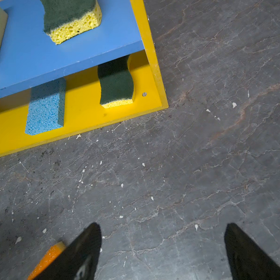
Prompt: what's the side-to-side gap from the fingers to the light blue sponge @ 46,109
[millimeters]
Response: 243 millimeters left

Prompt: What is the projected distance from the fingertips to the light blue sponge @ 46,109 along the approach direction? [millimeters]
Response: 267 millimeters

